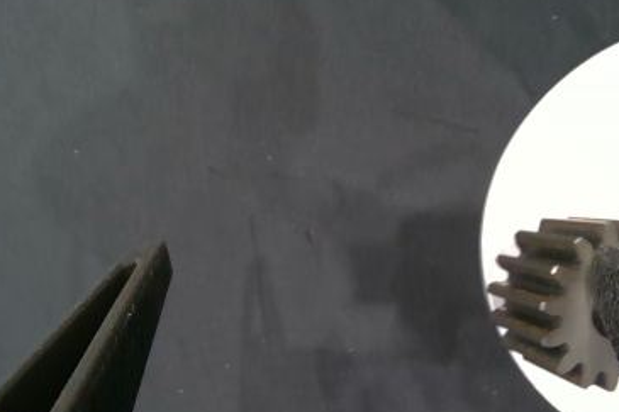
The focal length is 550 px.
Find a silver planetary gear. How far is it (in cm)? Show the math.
Pixel: (545, 314)
Opposite edges: (534, 361), (613, 221)
Apparent size = sqrt((613 - 534)^2 + (361 - 221)^2) = 161 px
True size ≈ 3.8 cm
Distance = focal length * true size / apparent size = 550 * 3.8 / 161 = 13.0 cm
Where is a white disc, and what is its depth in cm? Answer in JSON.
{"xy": [616, 129], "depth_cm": 17.1}
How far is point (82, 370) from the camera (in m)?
0.085
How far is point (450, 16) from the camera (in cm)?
18.3
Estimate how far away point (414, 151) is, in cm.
18.7
